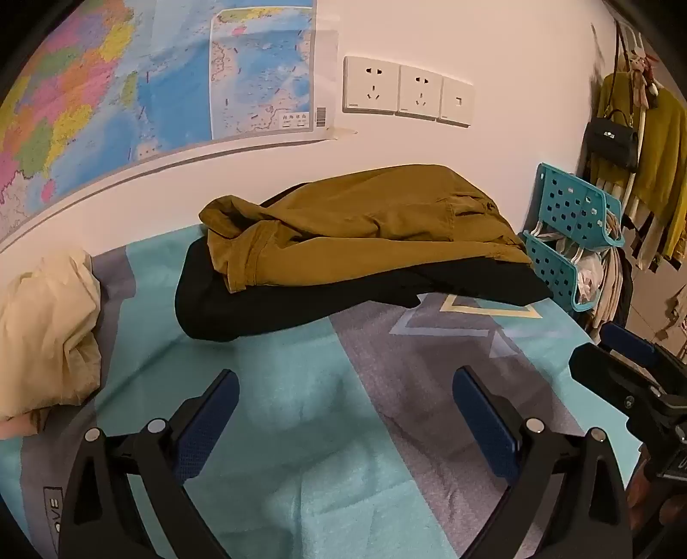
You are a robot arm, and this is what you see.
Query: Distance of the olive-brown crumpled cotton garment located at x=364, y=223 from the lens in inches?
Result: 11.1 inches
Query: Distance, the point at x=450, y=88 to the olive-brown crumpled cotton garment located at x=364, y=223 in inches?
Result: 11.6 inches
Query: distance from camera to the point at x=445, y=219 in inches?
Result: 11.4 inches
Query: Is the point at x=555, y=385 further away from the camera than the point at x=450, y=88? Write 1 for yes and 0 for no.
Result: 0
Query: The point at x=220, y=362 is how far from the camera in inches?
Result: 8.5 inches
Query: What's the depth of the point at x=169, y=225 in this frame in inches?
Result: 11.2 inches
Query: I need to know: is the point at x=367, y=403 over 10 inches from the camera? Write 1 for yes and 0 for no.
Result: 0
